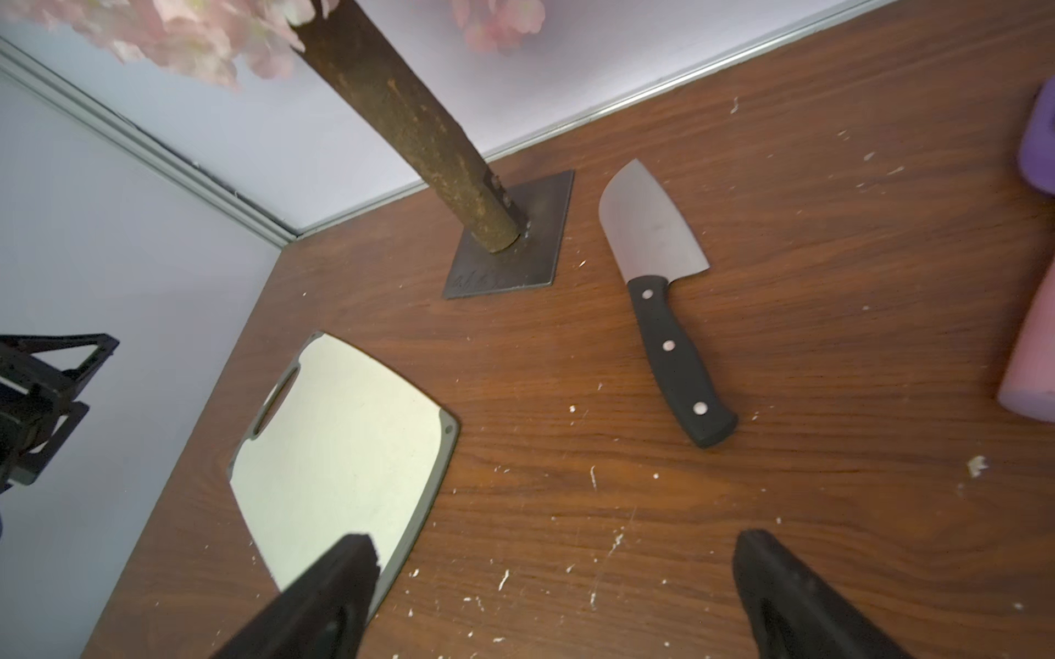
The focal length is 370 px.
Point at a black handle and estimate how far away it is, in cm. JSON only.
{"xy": [705, 417], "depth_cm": 23.1}
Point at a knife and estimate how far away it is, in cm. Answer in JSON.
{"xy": [650, 236], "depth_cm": 33.3}
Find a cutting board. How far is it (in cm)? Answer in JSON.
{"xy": [342, 465], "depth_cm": 39.2}
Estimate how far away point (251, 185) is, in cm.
62.4
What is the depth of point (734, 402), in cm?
24.6
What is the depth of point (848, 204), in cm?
26.8
